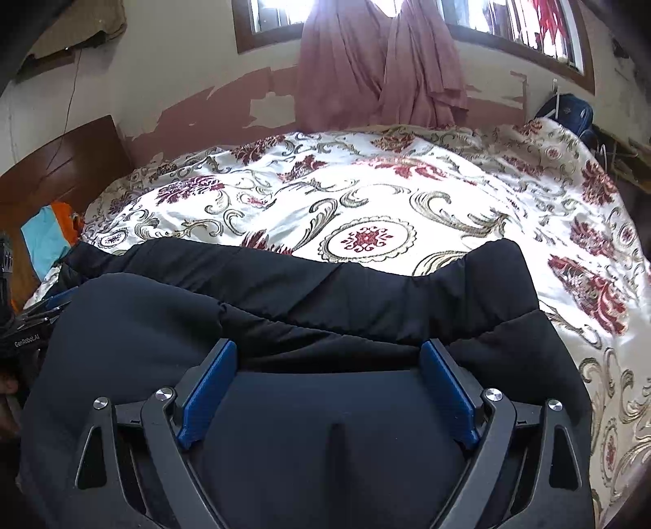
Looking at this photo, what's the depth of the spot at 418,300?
0.131 meters
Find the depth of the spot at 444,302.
0.125 meters
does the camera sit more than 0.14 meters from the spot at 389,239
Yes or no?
yes
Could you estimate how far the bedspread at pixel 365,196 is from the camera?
0.257 meters
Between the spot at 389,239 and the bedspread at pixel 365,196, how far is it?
0.079 meters
